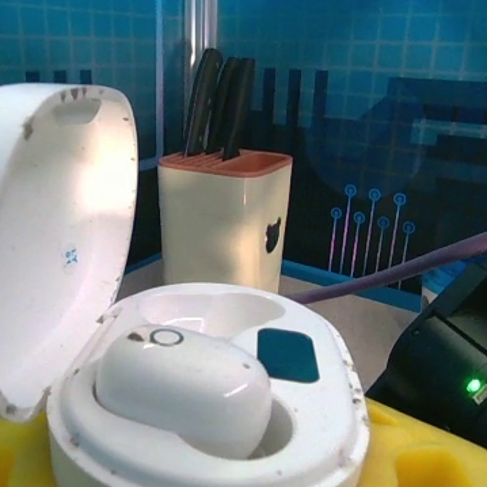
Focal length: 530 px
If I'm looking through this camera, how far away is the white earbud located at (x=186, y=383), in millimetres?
The z-distance from the camera to the white earbud located at (x=186, y=383) is 57 mm.
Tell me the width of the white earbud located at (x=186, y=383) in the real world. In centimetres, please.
The real width of the white earbud located at (x=186, y=383) is roughly 1.2 cm.
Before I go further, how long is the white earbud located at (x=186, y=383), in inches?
End to end, the white earbud located at (x=186, y=383) spans about 0.8 in.
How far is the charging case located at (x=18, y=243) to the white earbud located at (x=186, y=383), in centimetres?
Straight-line distance, the charging case located at (x=18, y=243) to the white earbud located at (x=186, y=383): 2.9 cm.
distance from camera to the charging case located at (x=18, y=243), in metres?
The estimated depth of the charging case located at (x=18, y=243) from the camera is 0.068 m.
